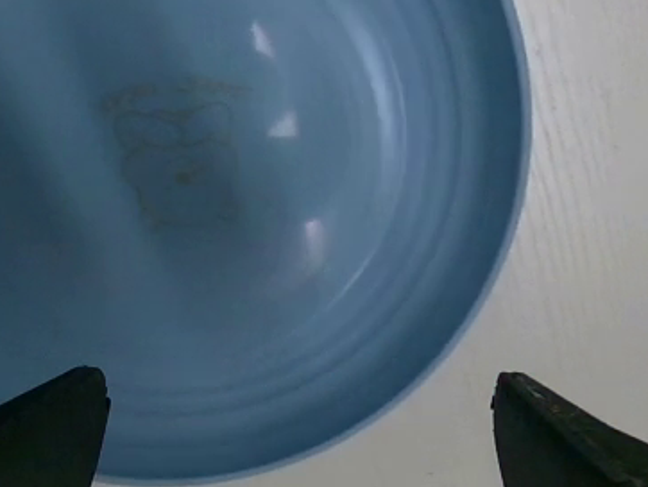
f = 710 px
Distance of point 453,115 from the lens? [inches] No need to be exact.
approximately 8 inches
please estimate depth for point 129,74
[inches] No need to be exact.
approximately 8 inches
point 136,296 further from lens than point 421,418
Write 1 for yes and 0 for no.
0
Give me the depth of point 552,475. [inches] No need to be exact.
approximately 4 inches
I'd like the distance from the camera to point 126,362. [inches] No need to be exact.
approximately 9 inches
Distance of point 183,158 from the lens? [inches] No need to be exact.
approximately 8 inches
